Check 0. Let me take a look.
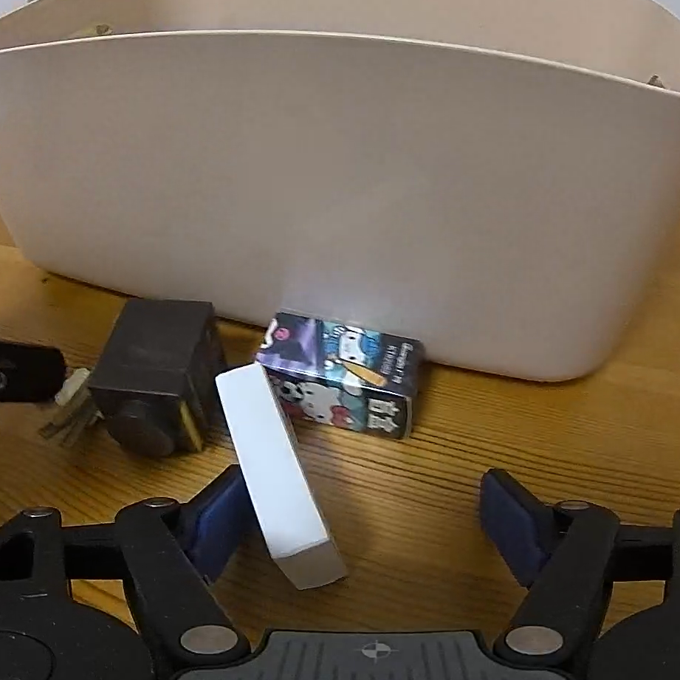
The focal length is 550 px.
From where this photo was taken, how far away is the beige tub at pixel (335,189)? 14.2 centimetres.
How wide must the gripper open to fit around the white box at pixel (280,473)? 1.5 centimetres.
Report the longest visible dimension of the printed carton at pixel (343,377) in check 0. 5.3 centimetres.
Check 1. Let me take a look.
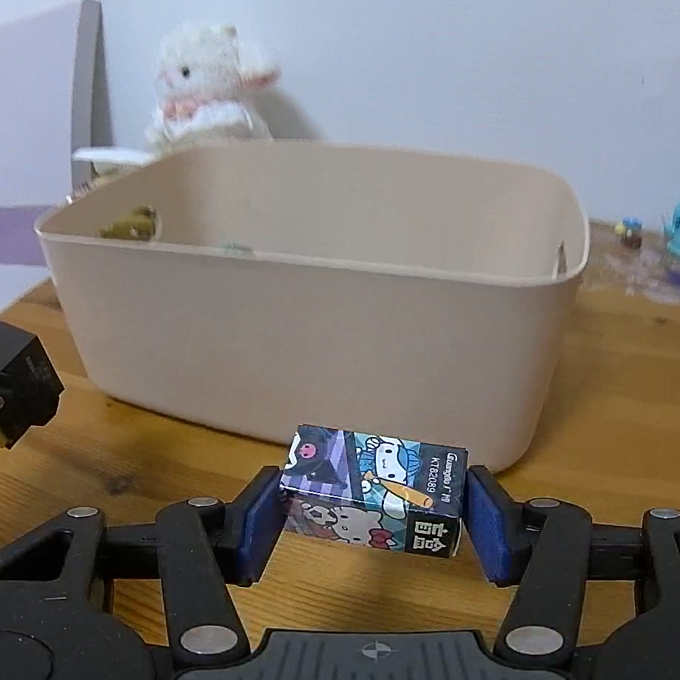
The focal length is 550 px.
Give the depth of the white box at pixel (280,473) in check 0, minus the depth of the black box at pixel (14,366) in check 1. -4.7 centimetres.
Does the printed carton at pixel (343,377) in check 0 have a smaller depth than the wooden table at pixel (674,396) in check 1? Yep.
